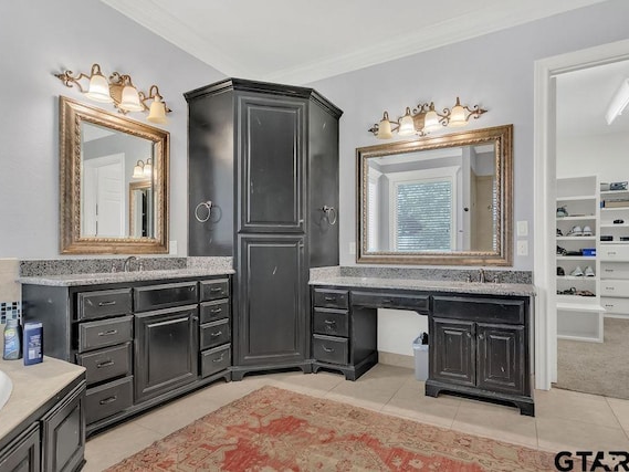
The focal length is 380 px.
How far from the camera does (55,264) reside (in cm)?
248

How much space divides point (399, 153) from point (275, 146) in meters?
1.16

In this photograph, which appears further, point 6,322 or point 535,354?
point 535,354

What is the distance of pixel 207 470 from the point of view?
189 cm

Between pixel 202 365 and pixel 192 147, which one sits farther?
pixel 192 147

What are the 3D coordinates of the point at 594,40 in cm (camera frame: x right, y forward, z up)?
(206, 281, 144)

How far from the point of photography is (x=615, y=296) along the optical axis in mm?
5980

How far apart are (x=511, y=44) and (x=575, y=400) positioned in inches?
109

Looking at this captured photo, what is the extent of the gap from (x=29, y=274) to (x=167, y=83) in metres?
1.91

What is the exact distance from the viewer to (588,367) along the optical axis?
3474 mm

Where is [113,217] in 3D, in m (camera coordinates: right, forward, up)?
(-1.54, 2.88, 0.14)

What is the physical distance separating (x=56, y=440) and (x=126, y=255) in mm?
1586

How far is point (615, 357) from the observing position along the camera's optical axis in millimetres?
3795

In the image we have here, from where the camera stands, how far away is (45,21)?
2.46 m

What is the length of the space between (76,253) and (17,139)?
2.61 feet

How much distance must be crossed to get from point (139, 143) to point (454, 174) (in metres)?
2.70

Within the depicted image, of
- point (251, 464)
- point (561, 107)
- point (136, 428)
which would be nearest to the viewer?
point (251, 464)

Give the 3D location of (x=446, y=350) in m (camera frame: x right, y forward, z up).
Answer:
(0.96, 2.78, -0.84)

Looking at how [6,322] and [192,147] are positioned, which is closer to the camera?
[6,322]

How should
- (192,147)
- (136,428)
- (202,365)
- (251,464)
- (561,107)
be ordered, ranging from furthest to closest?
(561,107)
(192,147)
(202,365)
(136,428)
(251,464)

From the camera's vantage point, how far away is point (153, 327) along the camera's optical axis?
253 cm

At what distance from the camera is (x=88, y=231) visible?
2690mm

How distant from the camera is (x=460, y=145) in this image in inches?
129
